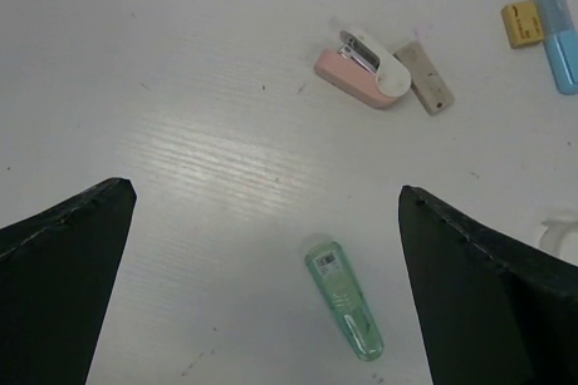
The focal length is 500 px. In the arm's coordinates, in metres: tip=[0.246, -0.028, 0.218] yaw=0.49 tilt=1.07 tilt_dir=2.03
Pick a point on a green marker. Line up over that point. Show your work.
Green marker: at (326, 260)
Going straight down, the gripper lands at: (261, 216)
Error right in the picture: about 0.044 m
Error up in the picture: about -0.030 m
Picture right, in the arm's axes = (cos(yaw), sin(yaw)) = (cos(0.49), sin(0.49)) = (0.882, 0.471)
Picture up, in the arm's axes = (-sin(yaw), cos(yaw)) = (-0.471, 0.882)
Move = error right * picture right + error up * picture up = 0.044 * (0.882, 0.471) + (-0.030) * (-0.471, 0.882) = (0.053, -0.006) m
Target = tip + move = (0.246, -0.028) + (0.053, -0.006) = (0.299, -0.034) m
Distance to move = sqrt(0.053^2 + (-0.006)^2) = 0.053 m
Lined up before moving (within 0.02 m)? 0.053 >= 0.02, so no
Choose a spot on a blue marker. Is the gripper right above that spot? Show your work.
Blue marker: at (568, 62)
Going straight down, the gripper lands at: (261, 216)
Error right in the picture: about 0.225 m
Error up in the picture: about 0.114 m
Picture right, in the arm's axes = (cos(yaw), sin(yaw)) = (cos(0.49), sin(0.49)) = (0.882, 0.471)
Picture up, in the arm's axes = (-sin(yaw), cos(yaw)) = (-0.471, 0.882)
Move = error right * picture right + error up * picture up = 0.225 * (0.882, 0.471) + 0.114 * (-0.471, 0.882) = (0.145, 0.207) m
Target = tip + move = (0.246, -0.028) + (0.145, 0.207) = (0.391, 0.179) m
Distance to move = sqrt(0.145^2 + 0.207^2) = 0.253 m
Lined up (within 0.02 m)? 0.253 >= 0.02, so no
